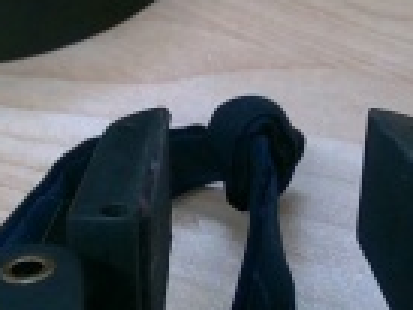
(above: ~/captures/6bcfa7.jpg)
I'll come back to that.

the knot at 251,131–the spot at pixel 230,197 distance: 0.023 m
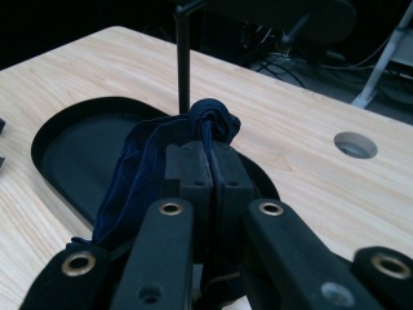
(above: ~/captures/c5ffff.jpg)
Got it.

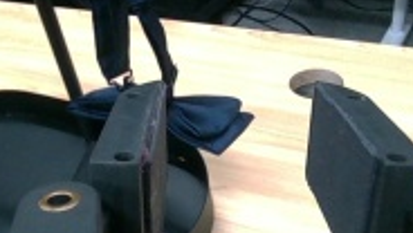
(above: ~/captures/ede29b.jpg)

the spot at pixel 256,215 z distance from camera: 0.340 m
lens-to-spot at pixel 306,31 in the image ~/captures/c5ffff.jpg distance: 0.178 m
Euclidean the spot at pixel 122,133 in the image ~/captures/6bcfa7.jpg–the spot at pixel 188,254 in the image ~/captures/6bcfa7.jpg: 0.058 m
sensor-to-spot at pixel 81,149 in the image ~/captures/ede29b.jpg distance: 0.419 m
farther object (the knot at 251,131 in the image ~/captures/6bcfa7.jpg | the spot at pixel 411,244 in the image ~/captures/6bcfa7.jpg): the knot at 251,131 in the image ~/captures/6bcfa7.jpg
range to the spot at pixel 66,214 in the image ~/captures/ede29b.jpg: 0.067 m
